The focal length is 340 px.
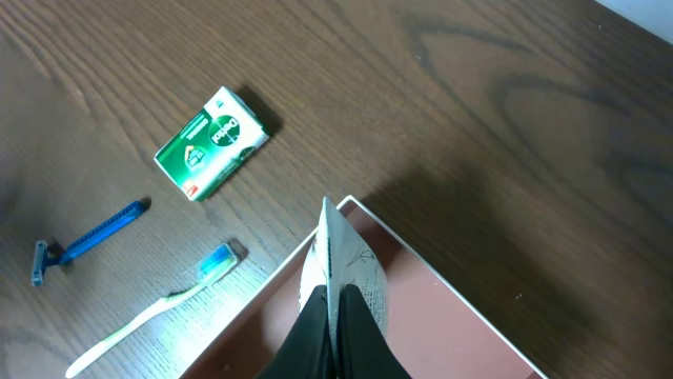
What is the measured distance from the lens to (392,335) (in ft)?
0.912

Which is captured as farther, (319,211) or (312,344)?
(319,211)

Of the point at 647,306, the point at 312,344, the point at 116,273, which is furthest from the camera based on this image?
the point at 116,273

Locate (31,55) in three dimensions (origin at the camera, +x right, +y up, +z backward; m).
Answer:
(-0.312, 0.137, -0.349)

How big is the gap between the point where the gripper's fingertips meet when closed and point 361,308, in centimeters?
1.9

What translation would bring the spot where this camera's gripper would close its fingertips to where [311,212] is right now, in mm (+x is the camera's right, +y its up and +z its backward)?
(-18, 14, -202)

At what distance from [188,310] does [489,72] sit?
33.4 centimetres

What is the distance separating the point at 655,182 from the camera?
264mm

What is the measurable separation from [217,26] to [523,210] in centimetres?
32.0

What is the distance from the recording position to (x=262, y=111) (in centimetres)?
31.1

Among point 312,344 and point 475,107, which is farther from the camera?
point 475,107

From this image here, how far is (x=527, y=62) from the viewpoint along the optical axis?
28.5 cm

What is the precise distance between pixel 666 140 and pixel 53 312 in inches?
21.69

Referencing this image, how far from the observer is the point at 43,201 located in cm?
33.1

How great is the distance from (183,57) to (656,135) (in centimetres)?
41.3

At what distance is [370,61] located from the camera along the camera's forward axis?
0.302m

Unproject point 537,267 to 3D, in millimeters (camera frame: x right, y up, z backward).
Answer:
(163, -64, -270)

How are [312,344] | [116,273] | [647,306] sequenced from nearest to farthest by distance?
[312,344], [647,306], [116,273]

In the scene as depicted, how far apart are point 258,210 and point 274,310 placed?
3.43 inches

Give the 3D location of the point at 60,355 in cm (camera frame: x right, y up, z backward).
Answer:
(-25.3, -15.5, -31.4)

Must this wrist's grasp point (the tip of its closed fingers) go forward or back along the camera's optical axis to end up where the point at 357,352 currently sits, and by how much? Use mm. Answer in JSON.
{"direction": "back", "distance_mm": 33}

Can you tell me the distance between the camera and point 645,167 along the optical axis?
26.6cm

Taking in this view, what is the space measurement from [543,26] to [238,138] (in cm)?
27.3

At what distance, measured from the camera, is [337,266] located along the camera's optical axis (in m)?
0.094

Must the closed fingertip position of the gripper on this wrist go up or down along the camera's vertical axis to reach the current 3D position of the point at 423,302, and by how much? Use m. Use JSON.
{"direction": "down", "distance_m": 0.059}

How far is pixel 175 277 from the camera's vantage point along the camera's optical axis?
1.006ft

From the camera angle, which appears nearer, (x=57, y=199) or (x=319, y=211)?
(x=319, y=211)
